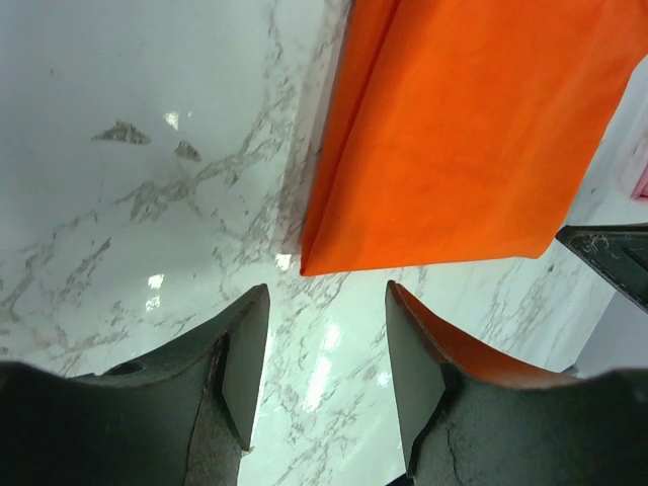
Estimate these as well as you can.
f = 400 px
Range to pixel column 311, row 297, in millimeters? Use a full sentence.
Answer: The range from the camera to pixel column 311, row 297 is 198 mm.
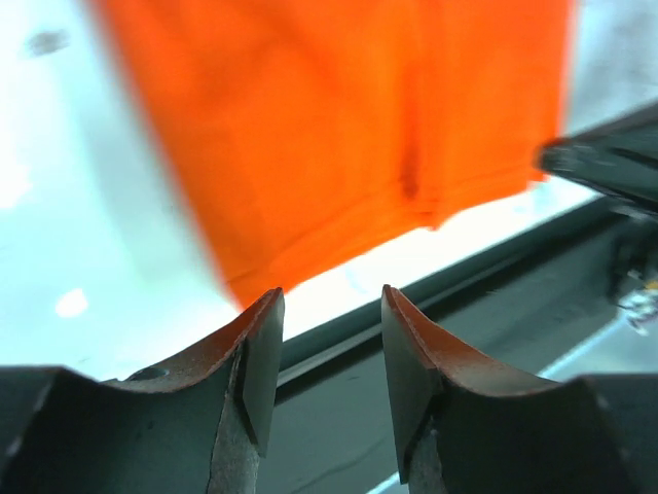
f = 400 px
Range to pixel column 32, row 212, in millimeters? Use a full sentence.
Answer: The range from the camera to pixel column 32, row 212 is 128 mm.
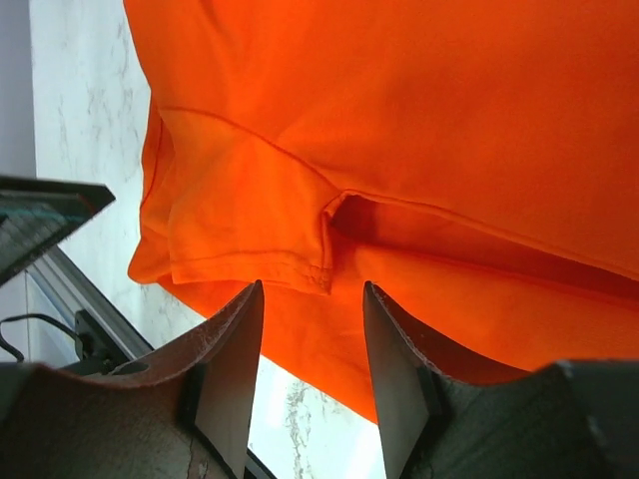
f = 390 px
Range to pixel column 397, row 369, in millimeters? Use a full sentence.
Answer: The range from the camera to pixel column 397, row 369 is 86 mm.
